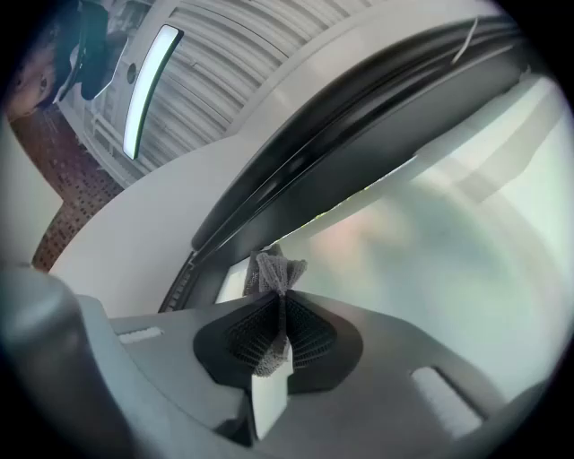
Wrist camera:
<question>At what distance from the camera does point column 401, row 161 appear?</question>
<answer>11.9 cm</answer>
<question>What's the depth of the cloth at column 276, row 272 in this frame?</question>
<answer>11.0 cm</answer>
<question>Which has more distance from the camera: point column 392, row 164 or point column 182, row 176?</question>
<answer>point column 182, row 176</answer>
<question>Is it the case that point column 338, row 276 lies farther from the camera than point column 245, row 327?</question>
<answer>yep</answer>
